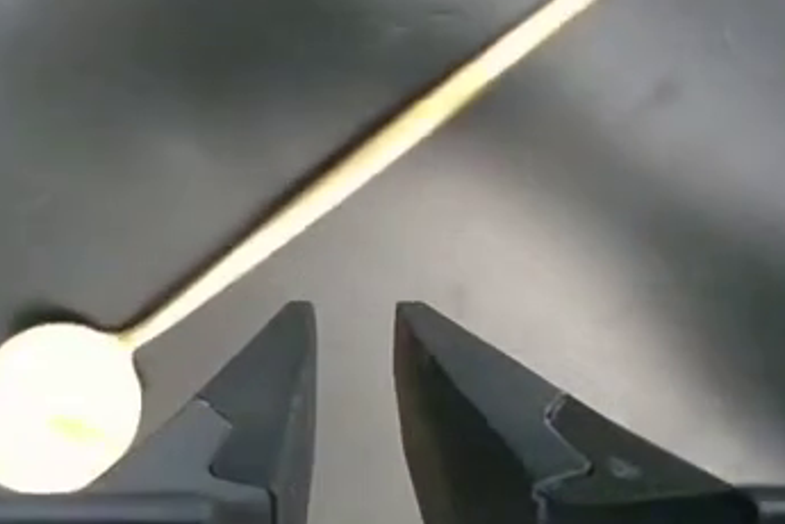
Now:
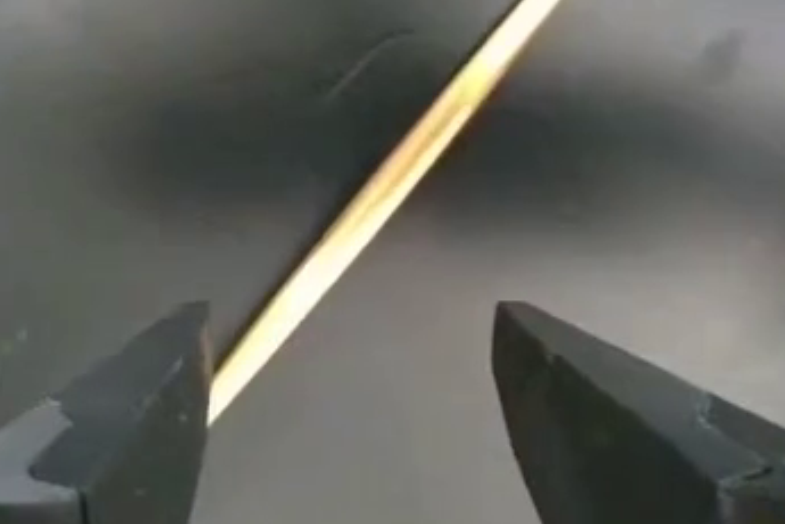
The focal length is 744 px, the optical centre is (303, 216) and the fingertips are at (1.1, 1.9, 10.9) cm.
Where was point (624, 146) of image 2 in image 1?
[552, 154]
